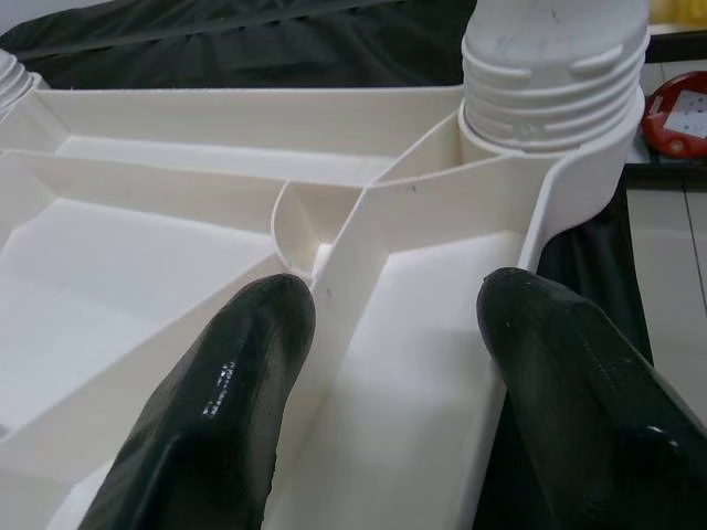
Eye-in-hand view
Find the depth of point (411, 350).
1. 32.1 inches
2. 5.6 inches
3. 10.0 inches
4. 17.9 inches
2. 5.6 inches
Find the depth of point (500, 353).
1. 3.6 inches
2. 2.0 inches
1. 3.6 inches
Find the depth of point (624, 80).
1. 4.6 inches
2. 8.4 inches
1. 4.6 inches
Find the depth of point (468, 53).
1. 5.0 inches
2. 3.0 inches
1. 5.0 inches
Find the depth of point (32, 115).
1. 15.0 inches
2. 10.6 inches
2. 10.6 inches
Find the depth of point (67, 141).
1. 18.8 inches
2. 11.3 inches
2. 11.3 inches
